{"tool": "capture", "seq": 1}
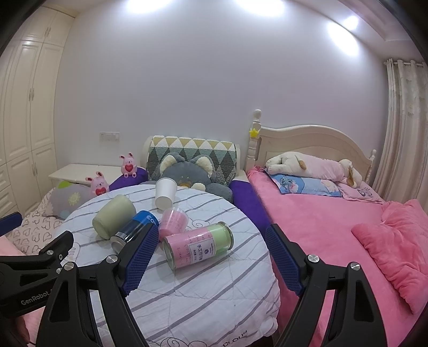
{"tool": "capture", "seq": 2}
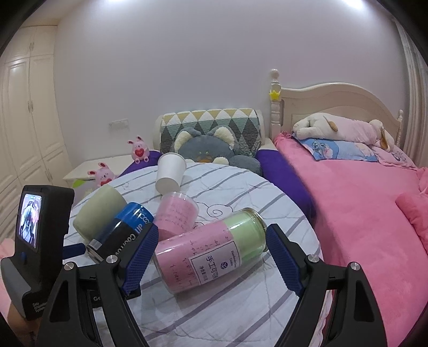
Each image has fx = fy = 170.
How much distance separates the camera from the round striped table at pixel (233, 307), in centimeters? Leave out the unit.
14.4
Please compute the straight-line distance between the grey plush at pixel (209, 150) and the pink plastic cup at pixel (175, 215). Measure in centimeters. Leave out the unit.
70.3
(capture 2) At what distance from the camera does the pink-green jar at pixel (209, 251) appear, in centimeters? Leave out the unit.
15.6
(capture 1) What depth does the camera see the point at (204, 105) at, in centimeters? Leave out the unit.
117.1
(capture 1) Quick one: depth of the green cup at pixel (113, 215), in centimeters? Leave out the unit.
31.9
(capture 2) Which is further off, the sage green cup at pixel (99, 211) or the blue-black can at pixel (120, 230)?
sage green cup
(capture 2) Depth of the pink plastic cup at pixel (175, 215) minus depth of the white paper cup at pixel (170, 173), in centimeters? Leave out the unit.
-11.3
